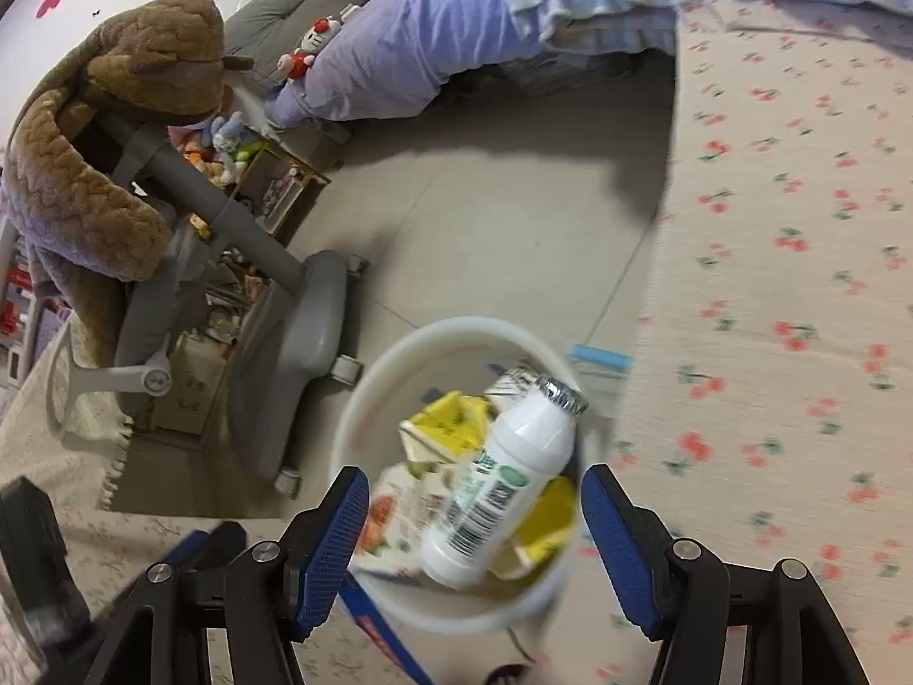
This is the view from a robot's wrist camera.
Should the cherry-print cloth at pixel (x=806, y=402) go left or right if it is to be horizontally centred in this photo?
Left.
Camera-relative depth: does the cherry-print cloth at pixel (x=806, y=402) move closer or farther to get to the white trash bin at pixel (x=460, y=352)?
Farther.
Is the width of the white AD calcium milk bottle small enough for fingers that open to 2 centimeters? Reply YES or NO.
NO.
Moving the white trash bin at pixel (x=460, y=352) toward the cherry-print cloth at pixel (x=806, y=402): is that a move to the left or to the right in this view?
Right.
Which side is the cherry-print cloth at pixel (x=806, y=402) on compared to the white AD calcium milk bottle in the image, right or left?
Right.
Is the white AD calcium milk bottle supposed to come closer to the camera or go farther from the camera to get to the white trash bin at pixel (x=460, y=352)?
Farther.
